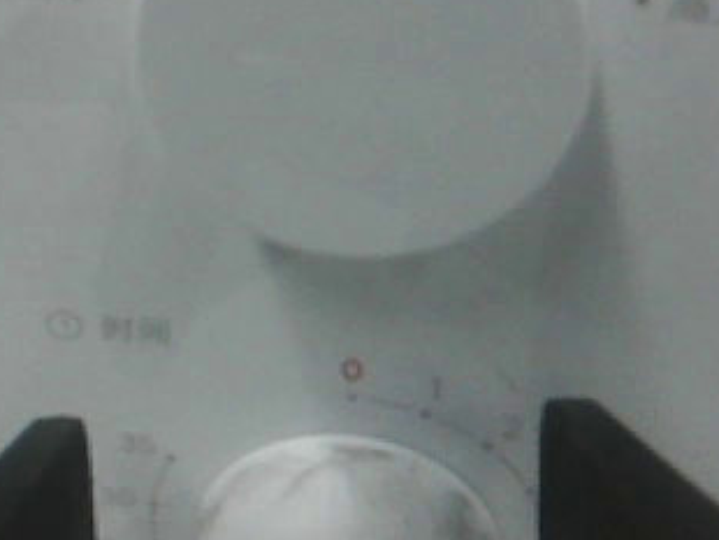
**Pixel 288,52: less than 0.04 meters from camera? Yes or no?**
No

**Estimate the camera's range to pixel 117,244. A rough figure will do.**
Roughly 0.12 meters from the viewpoint.

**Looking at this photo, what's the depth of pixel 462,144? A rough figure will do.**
Roughly 0.09 meters.

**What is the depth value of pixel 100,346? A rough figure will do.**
Its depth is about 0.13 meters.

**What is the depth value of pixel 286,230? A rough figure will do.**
It's about 0.10 meters away.

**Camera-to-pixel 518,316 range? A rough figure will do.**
Approximately 0.12 meters.

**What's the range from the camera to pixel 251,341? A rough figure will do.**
That's 0.13 meters.

